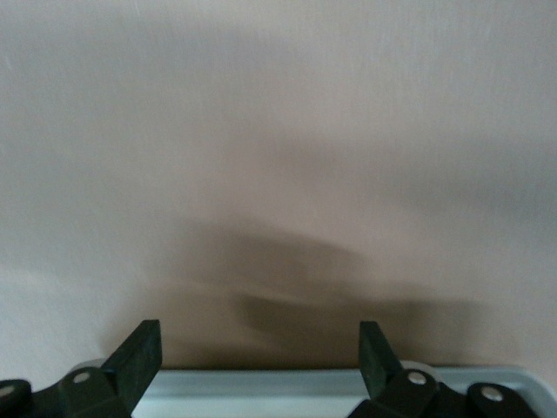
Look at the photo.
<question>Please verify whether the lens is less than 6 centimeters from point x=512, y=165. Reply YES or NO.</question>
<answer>NO</answer>
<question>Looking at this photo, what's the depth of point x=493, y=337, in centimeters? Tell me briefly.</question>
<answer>The camera is separated from point x=493, y=337 by 18.7 centimeters.</answer>
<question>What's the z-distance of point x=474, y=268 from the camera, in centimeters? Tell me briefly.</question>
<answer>The depth of point x=474, y=268 is 16.9 centimeters.</answer>
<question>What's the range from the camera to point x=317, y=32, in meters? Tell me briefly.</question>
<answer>The z-distance from the camera to point x=317, y=32 is 0.130 meters.</answer>
